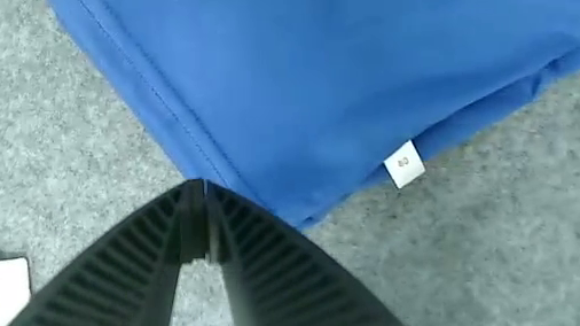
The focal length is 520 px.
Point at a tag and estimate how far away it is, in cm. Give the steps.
Position in the image: (404, 165)
Edge pixels: (388, 173), (419, 156)
Size in pixels = √((419 − 388)² + (173 − 156)²) = 35 px
Real size ≈ 1.5 cm
Distance from the camera = focal length × real size / size in pixels = 520 × 1.5 / 35 = 22.3 cm
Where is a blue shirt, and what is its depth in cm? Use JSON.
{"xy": [352, 2], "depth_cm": 21.5}
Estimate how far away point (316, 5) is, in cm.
21.6
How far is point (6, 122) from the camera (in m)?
0.234
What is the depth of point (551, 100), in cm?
22.4
